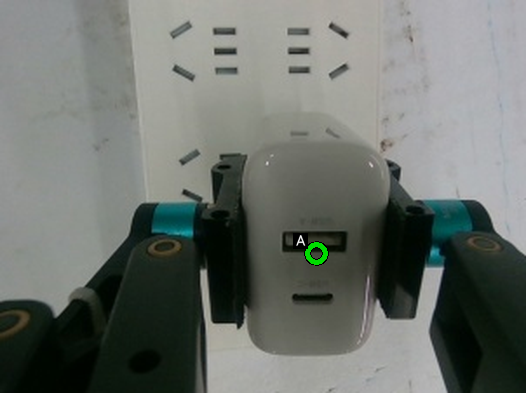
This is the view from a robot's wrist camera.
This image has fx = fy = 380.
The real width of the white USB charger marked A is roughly 3.1 cm.
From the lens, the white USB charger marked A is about 8.8 cm away.
